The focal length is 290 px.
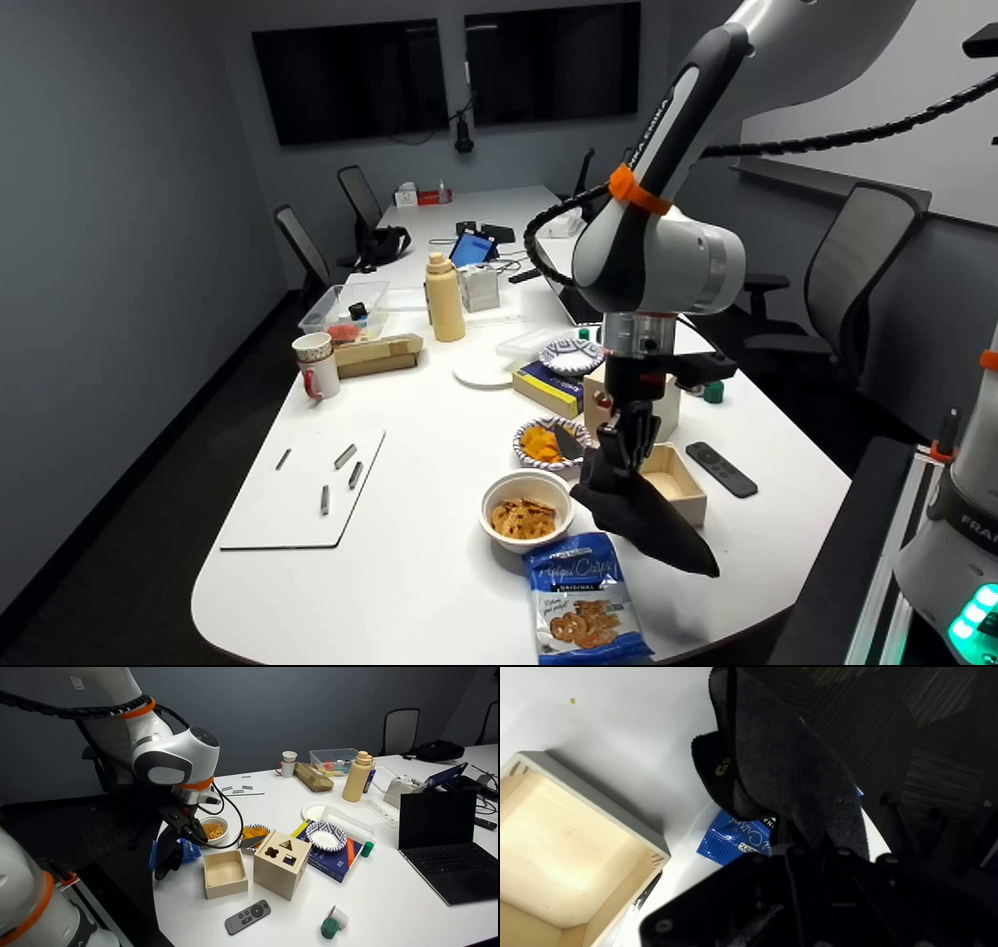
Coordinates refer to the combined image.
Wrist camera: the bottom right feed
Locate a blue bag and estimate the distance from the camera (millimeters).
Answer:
(733,838), 298 millimeters

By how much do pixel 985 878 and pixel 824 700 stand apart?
4.352 feet

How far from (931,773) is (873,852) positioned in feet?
4.546

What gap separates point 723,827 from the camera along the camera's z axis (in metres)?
0.298

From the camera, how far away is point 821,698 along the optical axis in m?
1.208

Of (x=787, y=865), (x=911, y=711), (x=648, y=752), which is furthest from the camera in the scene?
(x=911, y=711)

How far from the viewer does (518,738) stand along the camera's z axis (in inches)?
9.43

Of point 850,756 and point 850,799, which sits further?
point 850,756

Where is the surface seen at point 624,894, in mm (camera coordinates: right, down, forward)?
(-117, 80, 263)

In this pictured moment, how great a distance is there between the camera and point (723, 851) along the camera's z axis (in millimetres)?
300

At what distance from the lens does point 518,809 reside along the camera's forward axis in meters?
0.247

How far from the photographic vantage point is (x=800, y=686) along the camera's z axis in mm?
1162

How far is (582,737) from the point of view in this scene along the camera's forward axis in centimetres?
25.7

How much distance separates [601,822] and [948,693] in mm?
1743

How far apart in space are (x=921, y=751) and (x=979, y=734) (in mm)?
443

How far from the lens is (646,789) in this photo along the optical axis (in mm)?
286

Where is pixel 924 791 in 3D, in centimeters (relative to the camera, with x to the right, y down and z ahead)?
(93.6, -8.6, 154.2)

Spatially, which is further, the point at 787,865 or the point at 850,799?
the point at 850,799
